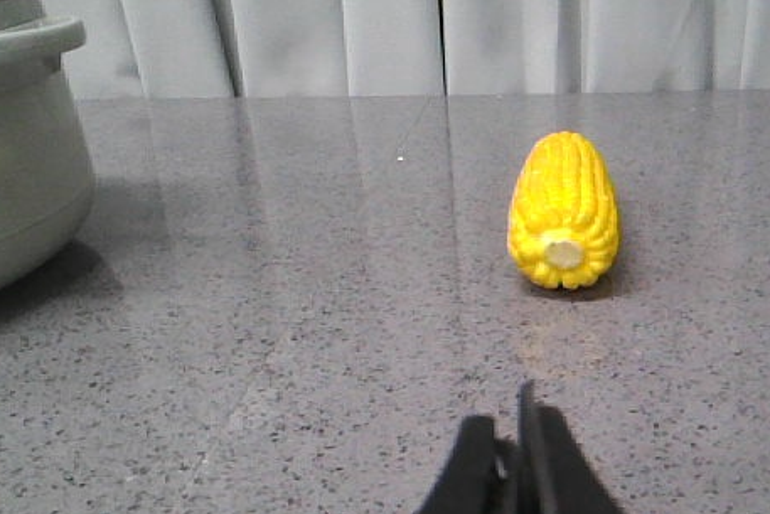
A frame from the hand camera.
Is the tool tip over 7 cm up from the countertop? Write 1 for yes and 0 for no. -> 1
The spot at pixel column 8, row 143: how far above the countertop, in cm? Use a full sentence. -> Measured up from the countertop, the spot at pixel column 8, row 143 is at 7.6 cm.
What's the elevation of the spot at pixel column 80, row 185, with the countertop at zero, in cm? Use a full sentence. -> Relative to the countertop, the height of the spot at pixel column 80, row 185 is 4.2 cm.
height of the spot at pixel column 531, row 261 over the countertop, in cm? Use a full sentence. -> The spot at pixel column 531, row 261 is 1.9 cm above the countertop.
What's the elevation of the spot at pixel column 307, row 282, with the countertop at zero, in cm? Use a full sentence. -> Relative to the countertop, the height of the spot at pixel column 307, row 282 is 0.0 cm.
